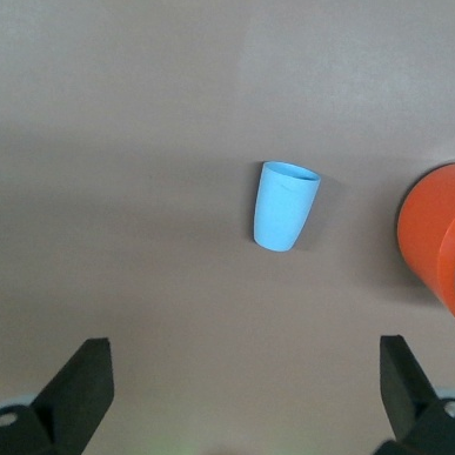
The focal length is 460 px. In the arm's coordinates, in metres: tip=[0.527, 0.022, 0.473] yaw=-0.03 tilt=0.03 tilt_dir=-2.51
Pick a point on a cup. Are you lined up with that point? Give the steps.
Cup: at (288, 187)
Spot straight below the gripper: (274, 180)
Gap right in the image ≈ 0.018 m
Gap up in the image ≈ -0.008 m
Image right, in the arm's axes = (cos(yaw), sin(yaw)) = (cos(-0.03), sin(-0.03)) = (1.000, -0.030)
Image up, in the arm's axes = (-sin(yaw), cos(yaw)) = (0.030, 1.000)
Move = gap right * image right + gap up * image up = 0.018 * (1.000, -0.030) + (-0.008) * (0.030, 1.000) = (0.018, -0.009) m
Goal = tip + move = (0.527, 0.022) + (0.018, -0.009) = (0.545, 0.013) m
Distance to move = sqrt(0.018^2 + (-0.009)^2) = 0.02012 m
Lined up (within 0.02 m)? 0.02012 >= 0.02, so no
